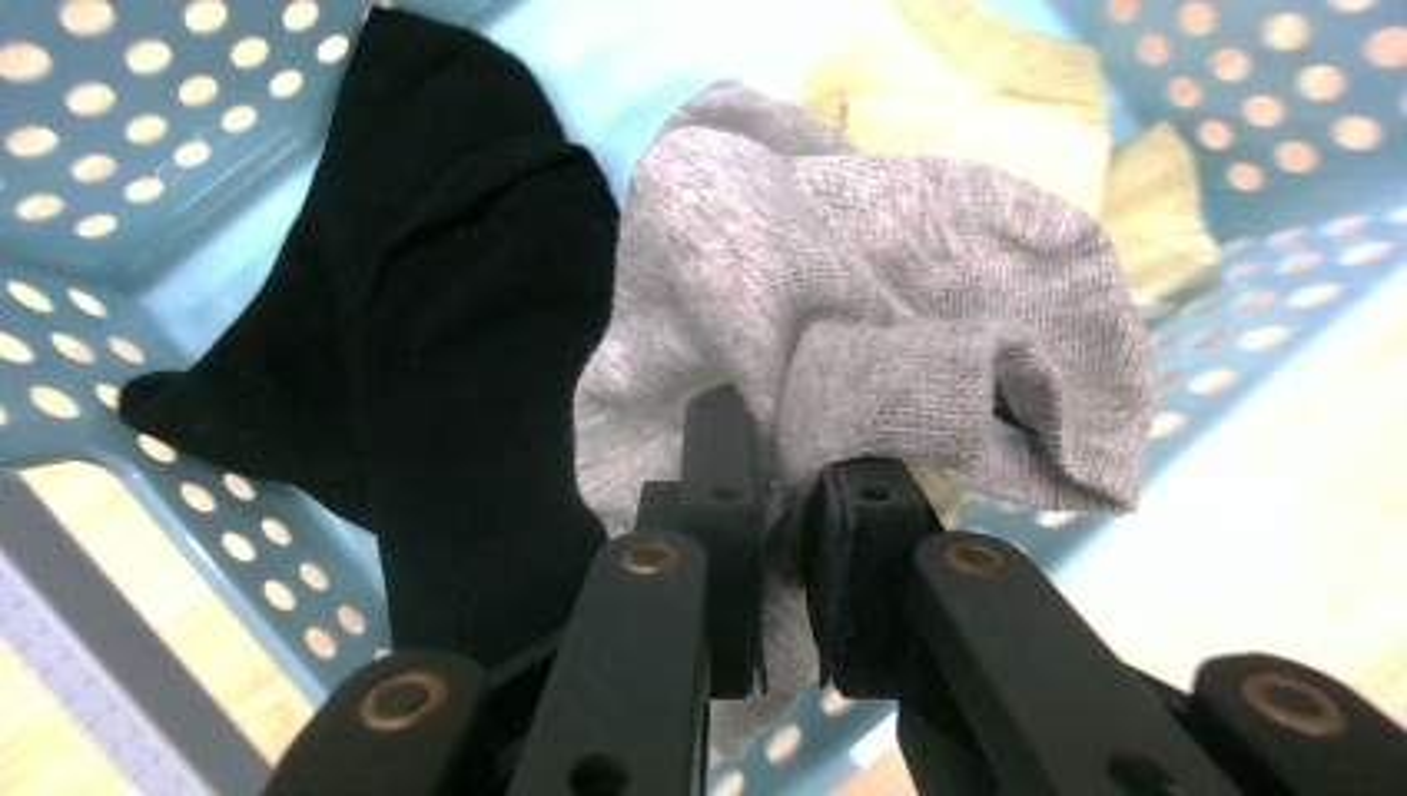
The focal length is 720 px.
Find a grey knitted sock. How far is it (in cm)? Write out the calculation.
Pixel: (890, 290)
Endpoints: (614, 312), (1124, 289)
Apparent size = sqrt((1124 - 614)**2 + (312 - 289)**2) = 511 px
Physical size ~ 7.9 cm
Distance = focal length * physical size / apparent size = 720 * 7.9 / 511 = 11.1 cm
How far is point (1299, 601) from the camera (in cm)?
23.1
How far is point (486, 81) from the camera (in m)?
0.196
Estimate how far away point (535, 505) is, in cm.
20.0
